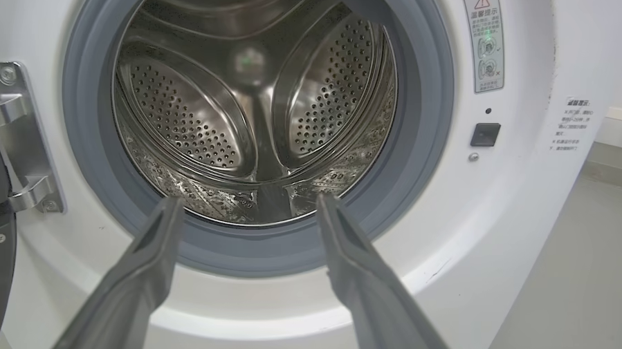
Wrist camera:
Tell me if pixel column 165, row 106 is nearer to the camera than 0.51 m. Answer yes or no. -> no
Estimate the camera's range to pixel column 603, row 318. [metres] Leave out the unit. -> 0.786
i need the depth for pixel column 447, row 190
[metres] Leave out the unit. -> 0.366
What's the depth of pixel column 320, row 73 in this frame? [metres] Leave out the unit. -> 0.676
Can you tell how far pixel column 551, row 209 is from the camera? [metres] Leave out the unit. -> 0.371
